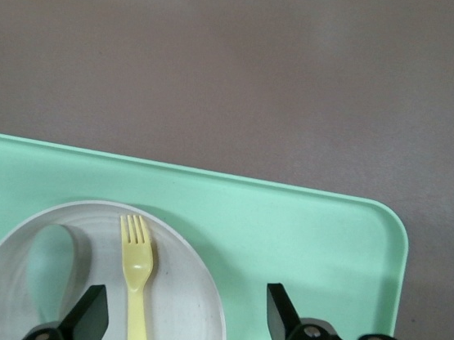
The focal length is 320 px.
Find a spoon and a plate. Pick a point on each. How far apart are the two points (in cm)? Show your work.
Spoon: pixel (51, 257), depth ≈ 25.4 cm
Plate: pixel (185, 315), depth ≈ 25.5 cm
Offset across the image ≈ 11.8 cm
Depth offset = 25.5 - 25.4 = 0.1 cm
Distance = sqrt(offset across the image^2 + depth offset^2) = sqrt(11.8^2 + 0.1^2) = 11.8 cm
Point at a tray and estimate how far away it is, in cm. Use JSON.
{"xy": [335, 248], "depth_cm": 24.8}
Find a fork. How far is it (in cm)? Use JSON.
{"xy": [137, 255], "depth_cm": 24.0}
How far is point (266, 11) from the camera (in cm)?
26.1
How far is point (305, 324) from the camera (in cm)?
11.5
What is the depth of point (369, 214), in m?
0.247
